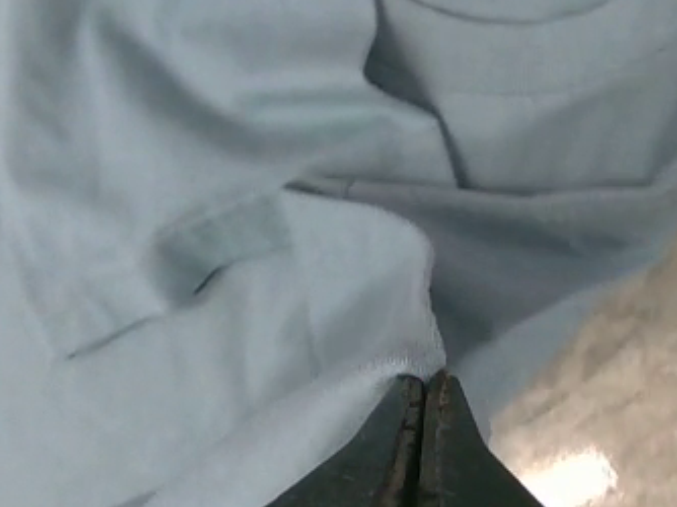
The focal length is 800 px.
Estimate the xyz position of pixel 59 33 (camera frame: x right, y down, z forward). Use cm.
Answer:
(-10.3, -8.2, 32.0)

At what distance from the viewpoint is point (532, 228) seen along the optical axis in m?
0.245

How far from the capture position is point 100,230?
12.55 inches

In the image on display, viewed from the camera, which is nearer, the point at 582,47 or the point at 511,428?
the point at 582,47

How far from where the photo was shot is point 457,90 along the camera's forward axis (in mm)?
258

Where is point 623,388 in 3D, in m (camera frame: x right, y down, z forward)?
(0.091, 0.043, 0.244)

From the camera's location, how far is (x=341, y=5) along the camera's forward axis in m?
0.273

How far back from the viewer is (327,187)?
0.892ft

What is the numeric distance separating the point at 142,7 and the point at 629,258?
0.639ft

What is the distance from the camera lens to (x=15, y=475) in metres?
0.352

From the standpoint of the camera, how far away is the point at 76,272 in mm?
324

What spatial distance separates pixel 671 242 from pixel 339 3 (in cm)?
13.4

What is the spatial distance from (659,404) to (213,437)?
0.165 meters

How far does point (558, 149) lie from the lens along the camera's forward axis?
0.244m

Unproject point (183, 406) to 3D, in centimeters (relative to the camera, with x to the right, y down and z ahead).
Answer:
(-5.8, 5.9, 31.4)

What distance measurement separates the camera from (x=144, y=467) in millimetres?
324

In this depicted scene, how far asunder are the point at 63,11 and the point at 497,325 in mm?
201

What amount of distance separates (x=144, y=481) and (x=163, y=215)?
0.106 metres

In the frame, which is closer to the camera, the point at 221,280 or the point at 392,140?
the point at 392,140

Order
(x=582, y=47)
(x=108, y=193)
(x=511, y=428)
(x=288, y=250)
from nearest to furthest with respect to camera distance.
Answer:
(x=582, y=47) < (x=511, y=428) < (x=288, y=250) < (x=108, y=193)

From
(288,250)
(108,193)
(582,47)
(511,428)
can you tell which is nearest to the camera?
(582,47)

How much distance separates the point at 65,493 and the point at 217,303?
11.2 centimetres
